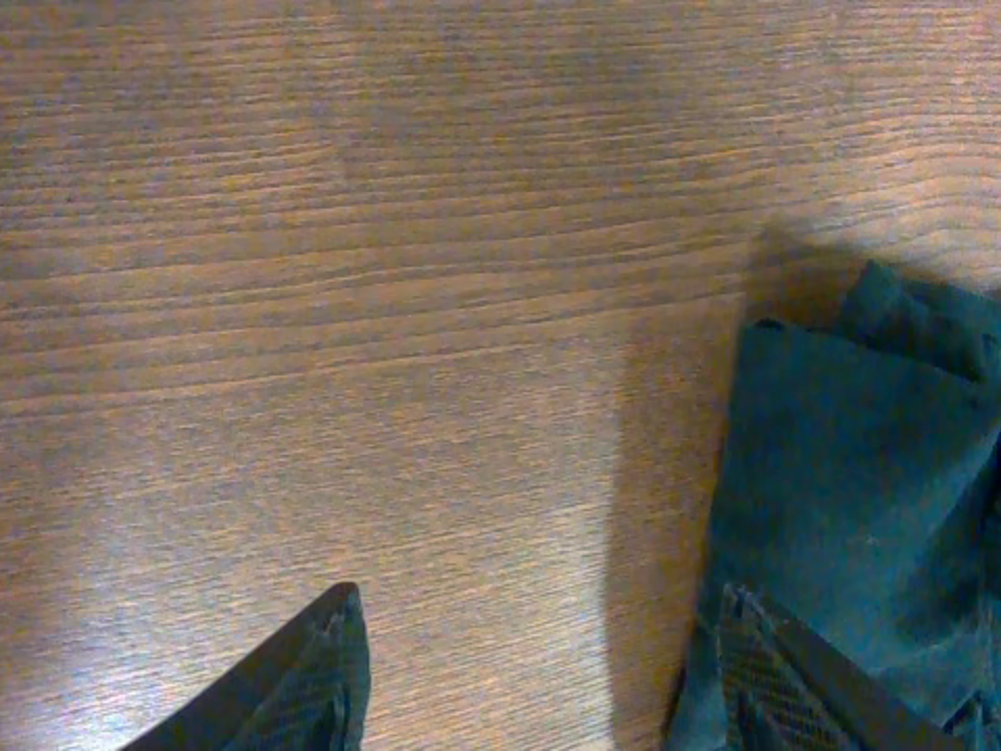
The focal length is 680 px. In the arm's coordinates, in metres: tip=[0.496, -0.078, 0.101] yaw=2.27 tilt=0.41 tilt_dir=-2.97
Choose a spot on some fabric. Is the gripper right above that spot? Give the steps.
Fabric: pixel (960, 430)
Where the gripper would land: (465, 454)
Error right in the image ~ 0.125 m
Error up in the image ~ 0.011 m
Image right, in the arm's axes = (cos(yaw), sin(yaw)) = (cos(2.27), sin(2.27)) = (-0.644, 0.765)
Image up, in the arm's axes = (-sin(yaw), cos(yaw)) = (-0.765, -0.644)
Move = error right * image right + error up * image up = 0.125 * (-0.644, 0.765) + 0.011 * (-0.765, -0.644) = (-0.089, 0.089) m
New position = tip + move = (0.496, -0.078) + (-0.089, 0.089) = (0.407, 0.011) m
Distance to move = sqrt((-0.089)**2 + 0.089**2) = 0.126 m
Lined up (within 0.02 m)? 0.126 >= 0.02, so no
